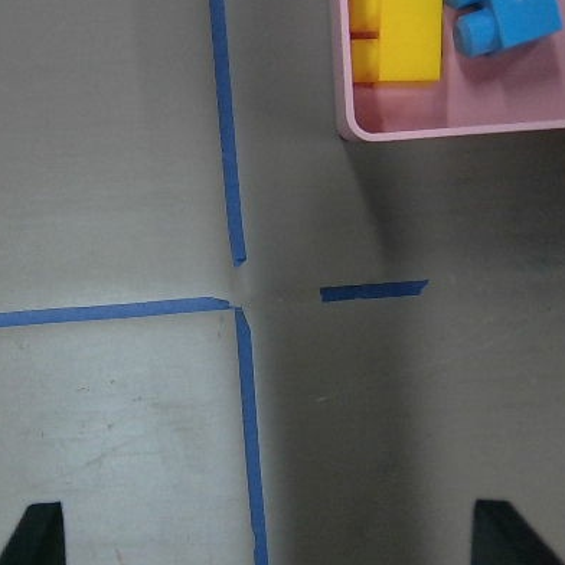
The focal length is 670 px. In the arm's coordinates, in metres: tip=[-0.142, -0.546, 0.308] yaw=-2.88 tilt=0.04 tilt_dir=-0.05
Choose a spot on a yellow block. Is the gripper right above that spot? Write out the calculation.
Yellow block: pixel (399, 13)
Spot straight below the gripper: (255, 308)
Gap right in the image ≈ 0.092 m
Gap up in the image ≈ 0.192 m
Image right, in the arm's axes = (cos(yaw), sin(yaw)) = (cos(-2.88), sin(-2.88)) = (-0.966, -0.259)
Image up, in the arm's axes = (-sin(yaw), cos(yaw)) = (0.259, -0.966)
Move = gap right * image right + gap up * image up = 0.092 * (-0.966, -0.259) + 0.192 * (0.259, -0.966) = (-0.039, -0.209) m
Target = tip + move = (-0.142, -0.546) + (-0.039, -0.209) = (-0.181, -0.755) m
Length of the move = sqrt((-0.039)^2 + (-0.209)^2) = 0.213 m
Lined up (within 0.02 m)? 0.213 >= 0.02, so no
